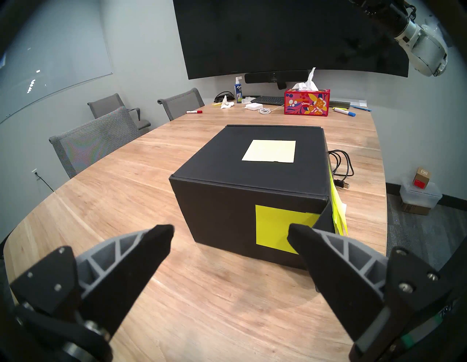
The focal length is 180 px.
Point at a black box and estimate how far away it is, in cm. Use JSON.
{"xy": [223, 191], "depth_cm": 22.7}
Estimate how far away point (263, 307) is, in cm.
23.2
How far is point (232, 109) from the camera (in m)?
1.180
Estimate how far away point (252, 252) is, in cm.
28.6
